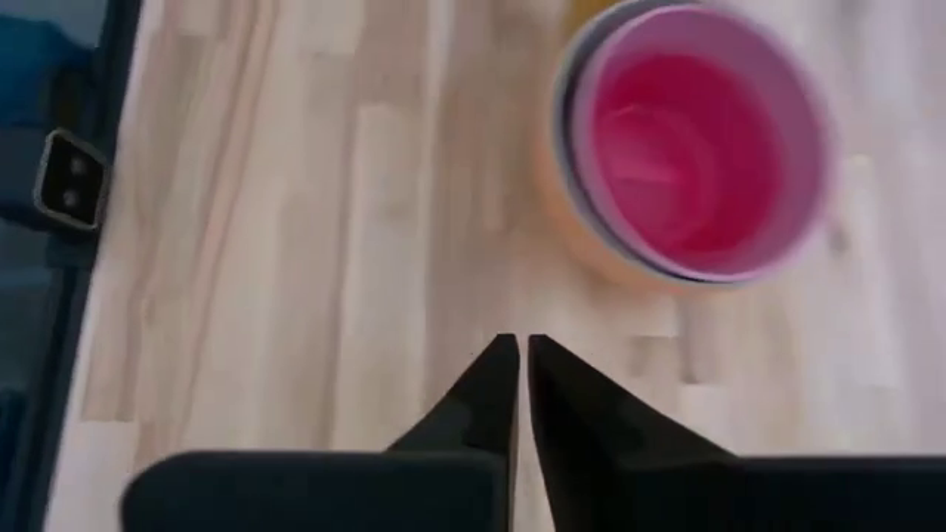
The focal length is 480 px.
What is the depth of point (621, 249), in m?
0.24
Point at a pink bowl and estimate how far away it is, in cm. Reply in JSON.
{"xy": [701, 135], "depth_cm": 31.4}
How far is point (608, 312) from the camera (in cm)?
31.9
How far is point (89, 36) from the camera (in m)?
0.30
